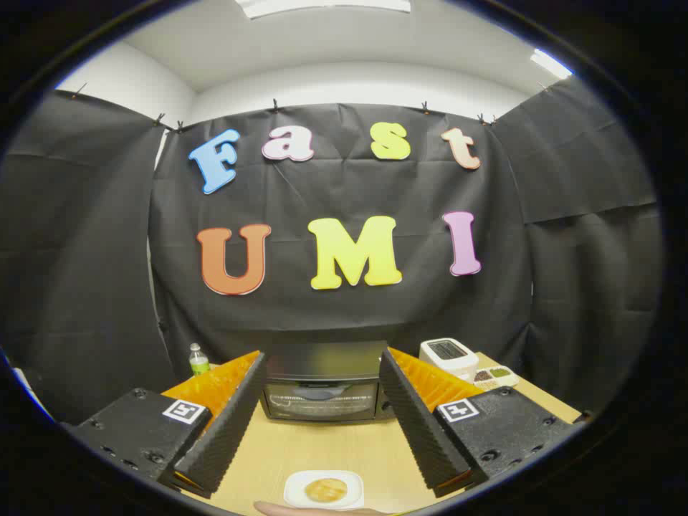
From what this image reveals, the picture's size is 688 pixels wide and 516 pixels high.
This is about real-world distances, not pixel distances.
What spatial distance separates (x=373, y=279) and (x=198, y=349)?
666mm

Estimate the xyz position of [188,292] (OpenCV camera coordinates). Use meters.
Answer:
(-0.640, 0.160, 0.806)

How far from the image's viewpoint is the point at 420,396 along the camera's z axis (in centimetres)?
8.3

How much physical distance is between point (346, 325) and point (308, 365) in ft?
1.136

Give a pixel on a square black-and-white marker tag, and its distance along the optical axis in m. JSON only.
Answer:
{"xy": [185, 411], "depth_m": 0.052}

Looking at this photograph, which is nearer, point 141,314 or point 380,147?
point 141,314

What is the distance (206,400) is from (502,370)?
0.892m

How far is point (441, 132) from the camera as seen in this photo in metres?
1.026

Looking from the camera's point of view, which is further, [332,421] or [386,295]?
[386,295]

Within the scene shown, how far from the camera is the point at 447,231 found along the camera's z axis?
0.926 metres

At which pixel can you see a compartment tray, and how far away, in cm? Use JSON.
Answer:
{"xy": [494, 375], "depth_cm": 56.6}

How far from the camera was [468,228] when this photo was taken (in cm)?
92.5

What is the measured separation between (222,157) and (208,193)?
23.1cm

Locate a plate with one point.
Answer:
[325,489]

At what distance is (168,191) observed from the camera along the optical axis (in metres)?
0.841

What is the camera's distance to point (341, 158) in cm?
97.3

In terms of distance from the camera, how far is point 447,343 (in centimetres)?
63.7

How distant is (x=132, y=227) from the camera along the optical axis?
2.258 feet

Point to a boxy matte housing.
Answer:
(142, 430)

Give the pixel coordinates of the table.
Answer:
(325,448)

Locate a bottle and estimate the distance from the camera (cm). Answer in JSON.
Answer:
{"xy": [199, 359], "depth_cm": 53.5}

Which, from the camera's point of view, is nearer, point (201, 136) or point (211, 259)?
point (211, 259)

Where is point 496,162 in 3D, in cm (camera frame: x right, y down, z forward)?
(85.9, -61.4, 99.6)
